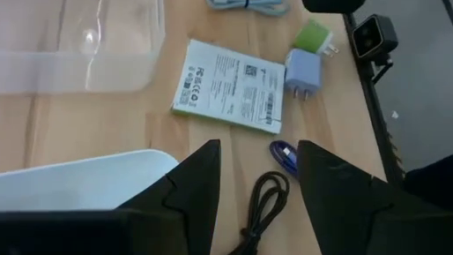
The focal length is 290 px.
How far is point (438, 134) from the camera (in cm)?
158.2
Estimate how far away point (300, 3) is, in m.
0.42
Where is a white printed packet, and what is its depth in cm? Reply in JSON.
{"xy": [232, 94], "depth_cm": 30.1}
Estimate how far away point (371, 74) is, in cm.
38.7
